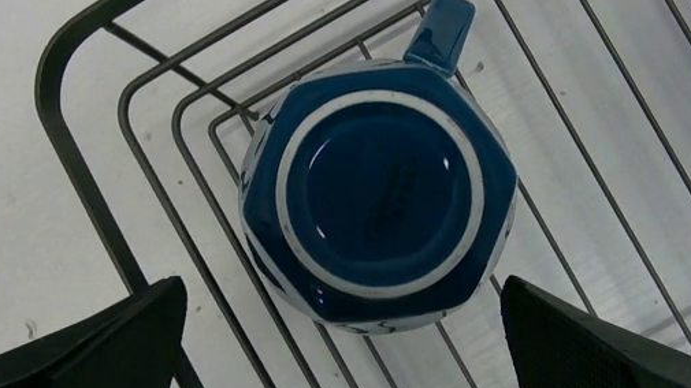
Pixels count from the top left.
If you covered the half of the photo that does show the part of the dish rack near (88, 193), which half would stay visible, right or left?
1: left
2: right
2
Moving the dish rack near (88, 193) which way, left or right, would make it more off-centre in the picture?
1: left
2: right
1
